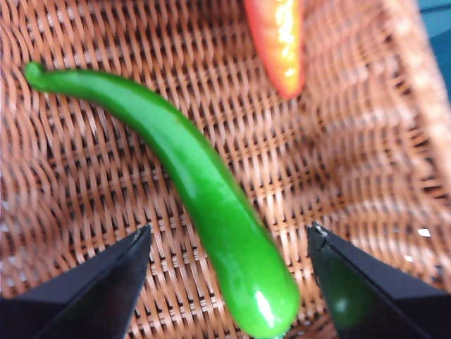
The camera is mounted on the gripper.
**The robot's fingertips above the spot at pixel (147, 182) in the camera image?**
no

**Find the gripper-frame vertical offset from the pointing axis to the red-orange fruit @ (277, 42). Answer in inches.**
up: 3.0 in

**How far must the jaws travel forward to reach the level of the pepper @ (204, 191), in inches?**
0.5 in

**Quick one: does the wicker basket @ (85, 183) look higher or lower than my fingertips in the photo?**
higher

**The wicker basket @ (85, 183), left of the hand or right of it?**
left

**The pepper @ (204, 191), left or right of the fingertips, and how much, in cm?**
left: 1.2 cm

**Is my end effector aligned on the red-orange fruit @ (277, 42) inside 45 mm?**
no

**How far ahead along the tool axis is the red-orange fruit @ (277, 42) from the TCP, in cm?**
5.2 cm

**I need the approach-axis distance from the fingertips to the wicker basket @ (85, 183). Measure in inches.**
1.5 in

